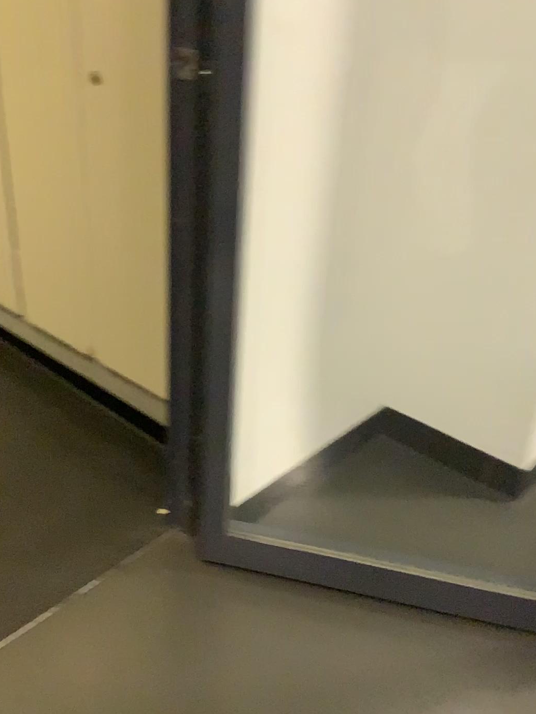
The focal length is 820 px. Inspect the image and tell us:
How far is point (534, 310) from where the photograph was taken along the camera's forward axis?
6.60ft

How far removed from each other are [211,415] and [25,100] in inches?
39.0

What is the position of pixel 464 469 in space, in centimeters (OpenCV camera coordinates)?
(55, 32, 234)

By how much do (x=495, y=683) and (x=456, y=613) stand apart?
179mm

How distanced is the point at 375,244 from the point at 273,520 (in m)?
0.77

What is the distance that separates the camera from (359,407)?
7.86ft

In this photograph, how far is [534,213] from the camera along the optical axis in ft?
6.33

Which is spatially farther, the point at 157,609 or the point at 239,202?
the point at 157,609

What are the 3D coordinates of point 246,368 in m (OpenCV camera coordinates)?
(-0.05, 0.03, 1.91)

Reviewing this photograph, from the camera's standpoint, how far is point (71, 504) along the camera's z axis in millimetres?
2090

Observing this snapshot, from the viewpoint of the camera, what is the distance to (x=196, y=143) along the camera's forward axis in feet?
4.99

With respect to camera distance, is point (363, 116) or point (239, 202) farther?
point (363, 116)

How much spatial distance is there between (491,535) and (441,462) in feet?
1.05

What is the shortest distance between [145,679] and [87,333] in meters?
1.00

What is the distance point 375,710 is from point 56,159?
1.50 m

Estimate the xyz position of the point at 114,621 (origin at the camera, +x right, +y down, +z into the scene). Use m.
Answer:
(-0.33, 0.57, 1.76)

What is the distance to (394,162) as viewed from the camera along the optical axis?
2093mm

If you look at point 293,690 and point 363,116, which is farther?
point 363,116

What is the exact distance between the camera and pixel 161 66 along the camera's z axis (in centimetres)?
155

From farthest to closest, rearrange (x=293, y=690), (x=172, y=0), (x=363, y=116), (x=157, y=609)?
(x=363, y=116) → (x=157, y=609) → (x=293, y=690) → (x=172, y=0)

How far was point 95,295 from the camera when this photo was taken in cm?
219

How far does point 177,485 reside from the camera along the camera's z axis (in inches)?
77.0

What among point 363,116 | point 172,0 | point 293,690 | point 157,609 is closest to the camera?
point 172,0
